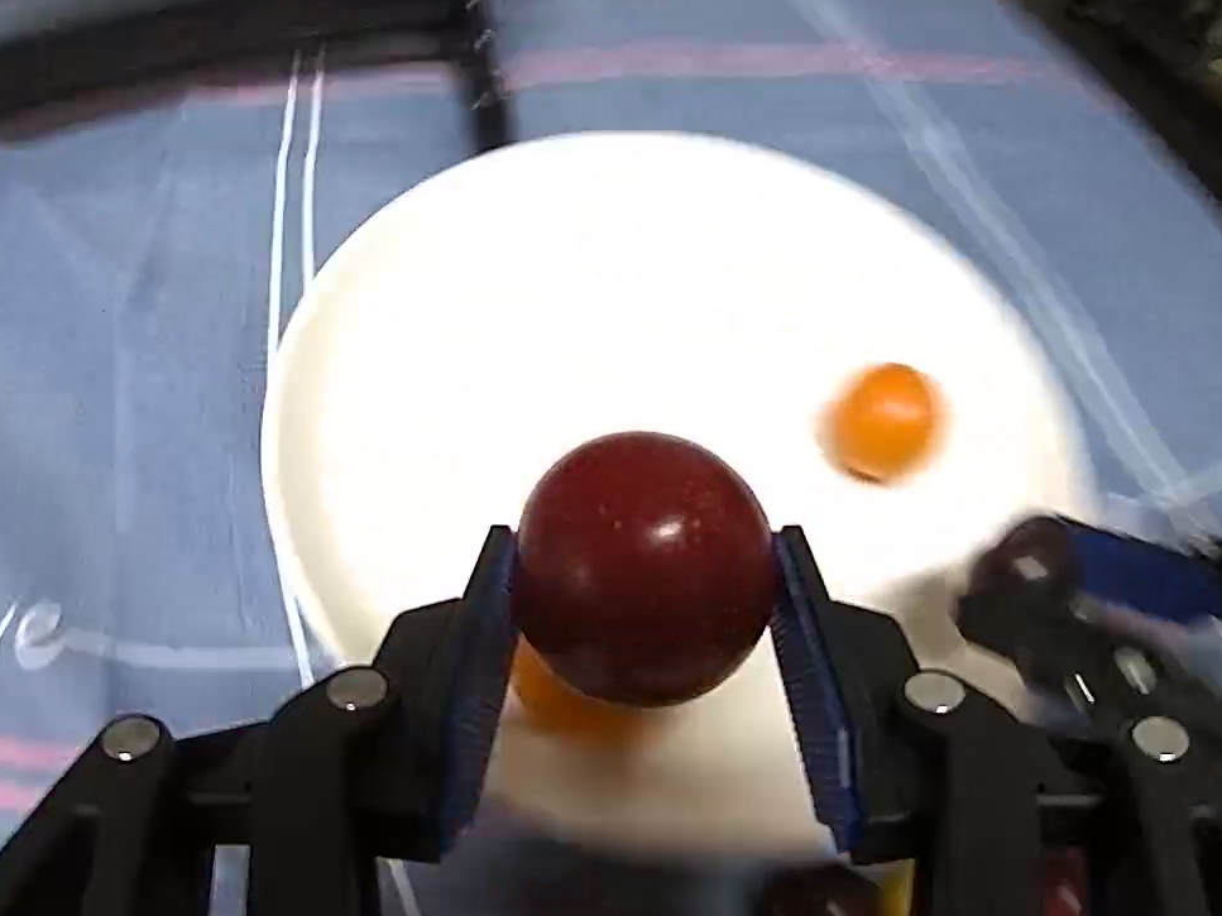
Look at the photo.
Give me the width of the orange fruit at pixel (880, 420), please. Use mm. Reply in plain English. 41 millimeters, roughly.
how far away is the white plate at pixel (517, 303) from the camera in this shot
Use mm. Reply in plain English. Roughly 272 millimeters from the viewpoint.
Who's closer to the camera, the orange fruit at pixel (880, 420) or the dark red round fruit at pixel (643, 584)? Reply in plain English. The dark red round fruit is nearer the lens.
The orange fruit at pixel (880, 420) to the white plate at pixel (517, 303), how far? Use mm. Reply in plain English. They're about 130 millimeters apart.
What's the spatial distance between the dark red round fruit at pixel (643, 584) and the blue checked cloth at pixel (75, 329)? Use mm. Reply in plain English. 254 millimeters or so.
